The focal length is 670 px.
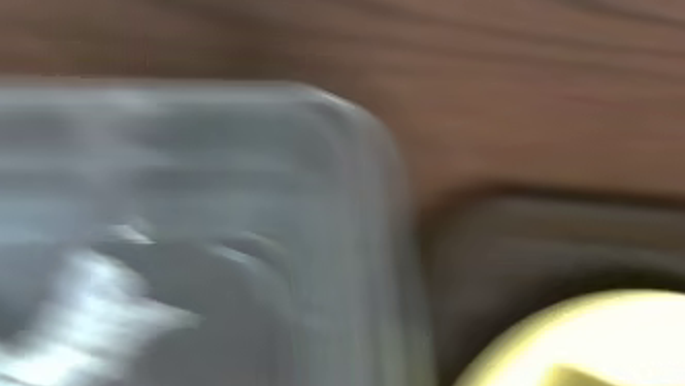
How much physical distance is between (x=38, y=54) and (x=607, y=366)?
0.248 m

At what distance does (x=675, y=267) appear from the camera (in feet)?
0.918

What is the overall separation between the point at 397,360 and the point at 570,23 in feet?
0.568

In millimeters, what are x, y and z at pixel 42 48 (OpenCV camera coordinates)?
(-119, -57, 258)

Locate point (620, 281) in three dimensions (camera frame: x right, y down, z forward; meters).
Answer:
(0.109, 0.035, 0.273)

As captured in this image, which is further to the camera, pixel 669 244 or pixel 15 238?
pixel 669 244

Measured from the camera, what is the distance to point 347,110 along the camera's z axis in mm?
275

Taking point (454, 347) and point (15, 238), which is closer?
point (15, 238)

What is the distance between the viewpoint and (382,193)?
263 mm

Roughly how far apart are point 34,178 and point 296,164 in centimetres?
9.8

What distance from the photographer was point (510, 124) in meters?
0.288

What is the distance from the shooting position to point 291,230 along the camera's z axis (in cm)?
24.8

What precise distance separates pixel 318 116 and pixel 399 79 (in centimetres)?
4.0

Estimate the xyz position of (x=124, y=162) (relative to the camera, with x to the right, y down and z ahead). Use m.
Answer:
(-0.082, -0.012, 0.248)

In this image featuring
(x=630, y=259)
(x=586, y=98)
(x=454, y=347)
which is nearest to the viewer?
(x=454, y=347)

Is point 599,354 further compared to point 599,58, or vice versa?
point 599,58

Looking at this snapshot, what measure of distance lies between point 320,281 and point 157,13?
0.129 metres

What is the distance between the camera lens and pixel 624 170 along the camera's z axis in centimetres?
29.2

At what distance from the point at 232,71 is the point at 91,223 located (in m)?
0.083

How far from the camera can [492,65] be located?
29.6cm

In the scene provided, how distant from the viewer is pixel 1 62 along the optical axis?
253 millimetres

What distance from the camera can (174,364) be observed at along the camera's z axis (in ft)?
0.742

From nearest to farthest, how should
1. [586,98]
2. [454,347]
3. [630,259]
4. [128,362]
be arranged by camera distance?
[128,362] < [454,347] < [630,259] < [586,98]
